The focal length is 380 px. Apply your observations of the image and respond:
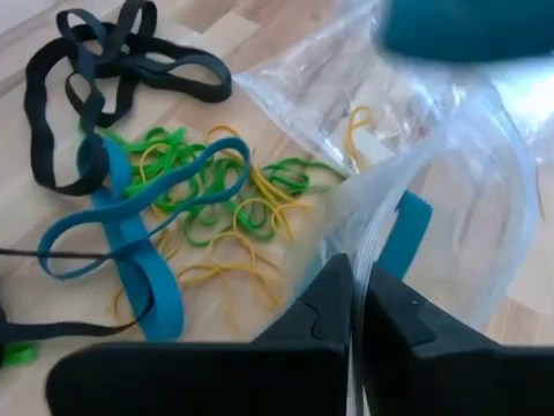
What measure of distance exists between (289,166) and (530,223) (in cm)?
22.6

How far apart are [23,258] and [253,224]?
0.507 ft

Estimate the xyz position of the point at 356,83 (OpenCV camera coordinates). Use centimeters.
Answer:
(8.4, -13.1, 38.9)

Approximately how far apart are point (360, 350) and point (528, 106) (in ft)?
1.44

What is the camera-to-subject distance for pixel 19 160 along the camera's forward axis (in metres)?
0.30

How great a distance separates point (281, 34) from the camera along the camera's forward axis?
41.7 cm

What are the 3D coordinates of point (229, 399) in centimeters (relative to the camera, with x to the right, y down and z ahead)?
(-0.5, 1.9, 3.7)

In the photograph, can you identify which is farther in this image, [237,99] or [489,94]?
[489,94]

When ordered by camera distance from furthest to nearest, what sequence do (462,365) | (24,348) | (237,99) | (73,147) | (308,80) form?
(308,80), (237,99), (73,147), (24,348), (462,365)

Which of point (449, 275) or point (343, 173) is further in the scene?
point (343, 173)

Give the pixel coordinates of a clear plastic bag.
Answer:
(455, 197)

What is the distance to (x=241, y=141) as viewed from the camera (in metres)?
0.31

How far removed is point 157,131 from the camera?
325mm

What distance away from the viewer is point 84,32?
0.36m

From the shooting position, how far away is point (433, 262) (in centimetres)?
29.4

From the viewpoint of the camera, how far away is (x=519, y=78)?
429 mm

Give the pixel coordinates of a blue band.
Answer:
(407, 232)

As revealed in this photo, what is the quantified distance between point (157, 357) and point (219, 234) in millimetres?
247

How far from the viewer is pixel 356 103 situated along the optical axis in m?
0.37
